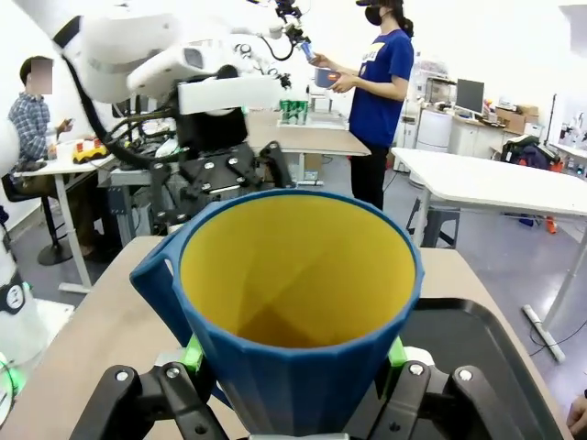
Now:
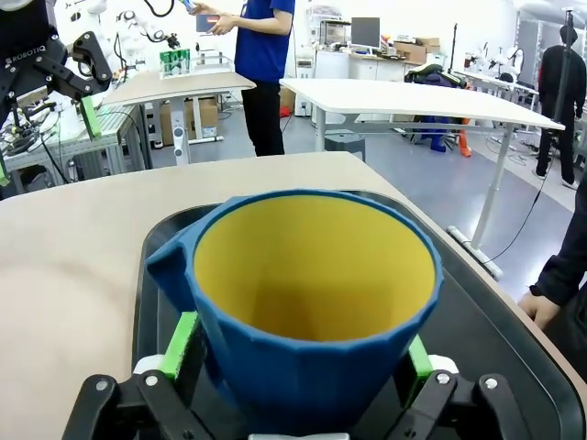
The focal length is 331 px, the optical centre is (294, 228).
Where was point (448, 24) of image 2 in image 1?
[547, 94]
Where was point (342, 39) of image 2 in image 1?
[446, 99]
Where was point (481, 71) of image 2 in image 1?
[574, 142]
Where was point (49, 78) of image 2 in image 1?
[238, 179]
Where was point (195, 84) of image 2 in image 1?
[312, 141]
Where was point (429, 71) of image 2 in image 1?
[526, 143]
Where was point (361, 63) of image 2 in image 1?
[463, 127]
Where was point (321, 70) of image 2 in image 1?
[424, 129]
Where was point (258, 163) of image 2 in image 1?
hidden
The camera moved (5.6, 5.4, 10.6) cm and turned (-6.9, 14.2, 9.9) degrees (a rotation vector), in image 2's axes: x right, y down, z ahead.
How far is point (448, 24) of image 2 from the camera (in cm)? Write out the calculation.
Same point in image 1: (547, 94)
Lens distortion: too large to triangulate
Estimated depth ~ 391.7 cm
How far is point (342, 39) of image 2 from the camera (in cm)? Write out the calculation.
Same point in image 1: (446, 99)
Lens distortion: too large to triangulate
Estimated depth ~ 404.4 cm
